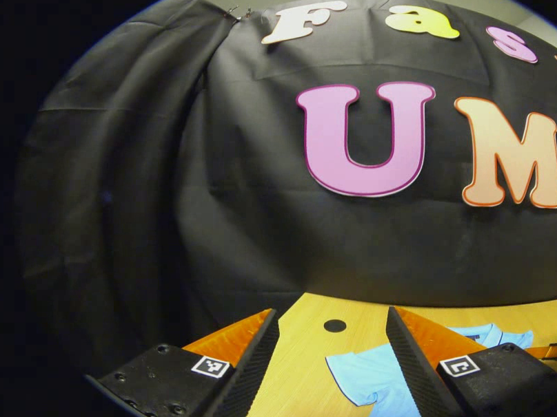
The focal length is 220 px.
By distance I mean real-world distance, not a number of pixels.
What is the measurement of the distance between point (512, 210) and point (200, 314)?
1.007 metres

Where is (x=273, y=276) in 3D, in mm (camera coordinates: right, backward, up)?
(-21, -607, -219)

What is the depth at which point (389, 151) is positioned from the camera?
0.423 metres

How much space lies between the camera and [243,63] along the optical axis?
23.91 inches

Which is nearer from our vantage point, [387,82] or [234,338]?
[234,338]

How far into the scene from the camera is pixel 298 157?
1.731ft

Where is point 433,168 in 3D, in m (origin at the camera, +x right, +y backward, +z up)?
(0.319, -0.372, 0.105)

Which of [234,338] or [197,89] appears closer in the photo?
[234,338]

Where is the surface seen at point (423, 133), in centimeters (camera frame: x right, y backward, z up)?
(29.6, -37.1, 19.4)

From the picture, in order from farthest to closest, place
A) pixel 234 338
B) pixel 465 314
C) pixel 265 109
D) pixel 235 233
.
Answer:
pixel 235 233, pixel 265 109, pixel 465 314, pixel 234 338

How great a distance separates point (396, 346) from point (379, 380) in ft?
0.920

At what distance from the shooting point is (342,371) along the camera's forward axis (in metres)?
0.275

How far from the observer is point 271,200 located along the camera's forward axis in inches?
22.64

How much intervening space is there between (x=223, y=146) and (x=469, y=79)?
726mm

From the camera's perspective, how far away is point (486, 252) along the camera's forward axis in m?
0.321

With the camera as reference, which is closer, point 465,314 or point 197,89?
point 465,314

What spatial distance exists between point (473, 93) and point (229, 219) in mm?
768

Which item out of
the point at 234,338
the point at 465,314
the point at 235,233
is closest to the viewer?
the point at 234,338

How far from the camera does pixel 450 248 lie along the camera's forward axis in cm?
37.0

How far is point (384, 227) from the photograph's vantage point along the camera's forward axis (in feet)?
1.457

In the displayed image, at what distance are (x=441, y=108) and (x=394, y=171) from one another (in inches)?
8.58

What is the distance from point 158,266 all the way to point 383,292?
68.2 centimetres

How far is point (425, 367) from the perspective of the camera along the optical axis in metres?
0.053
